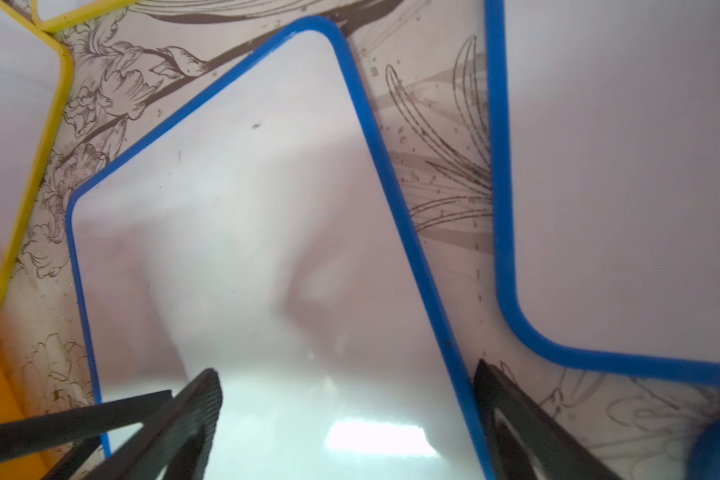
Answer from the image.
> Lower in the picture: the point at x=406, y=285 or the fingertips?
the fingertips
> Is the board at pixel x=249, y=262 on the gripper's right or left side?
left
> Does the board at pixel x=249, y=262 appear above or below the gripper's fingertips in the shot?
above
